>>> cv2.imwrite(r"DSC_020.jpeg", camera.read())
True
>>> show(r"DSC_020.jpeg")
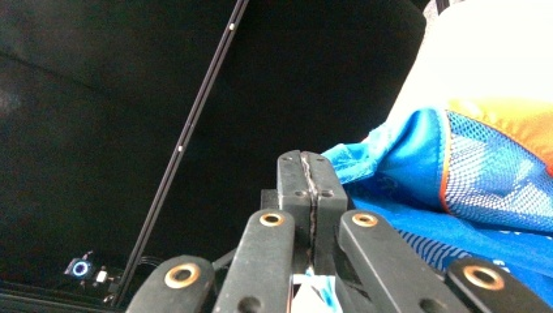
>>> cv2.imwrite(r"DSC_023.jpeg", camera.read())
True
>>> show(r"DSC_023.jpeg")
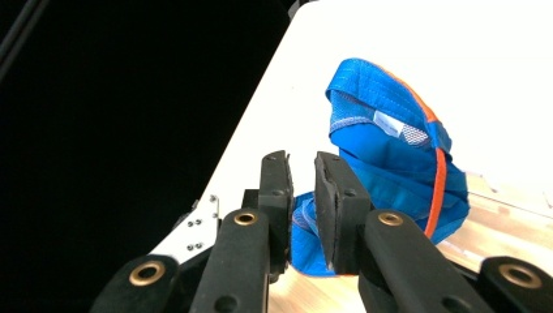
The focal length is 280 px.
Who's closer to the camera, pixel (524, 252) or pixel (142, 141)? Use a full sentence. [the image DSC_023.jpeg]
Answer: The nearer to the camera, of pixel (524, 252) and pixel (142, 141), is pixel (524, 252).
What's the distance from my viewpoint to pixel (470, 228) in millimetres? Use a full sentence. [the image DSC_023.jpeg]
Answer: By my estimate, pixel (470, 228) is 280 millimeters from the camera.
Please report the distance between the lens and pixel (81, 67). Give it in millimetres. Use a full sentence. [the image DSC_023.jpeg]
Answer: Pixel (81, 67) lies at roughly 893 millimeters from the camera.
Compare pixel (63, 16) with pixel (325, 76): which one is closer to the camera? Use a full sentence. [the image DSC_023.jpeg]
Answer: The nearer to the camera, of pixel (63, 16) and pixel (325, 76), is pixel (325, 76).
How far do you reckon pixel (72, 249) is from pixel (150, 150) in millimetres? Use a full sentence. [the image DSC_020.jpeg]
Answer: In the real scene, pixel (72, 249) and pixel (150, 150) are separated by 517 millimeters, point to point.
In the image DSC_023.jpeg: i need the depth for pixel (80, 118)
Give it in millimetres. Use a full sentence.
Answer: The camera is separated from pixel (80, 118) by 933 millimeters.
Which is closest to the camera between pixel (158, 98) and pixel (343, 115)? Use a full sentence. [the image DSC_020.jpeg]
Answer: Looking at pixel (158, 98) and pixel (343, 115), the camera sits closer to pixel (158, 98).
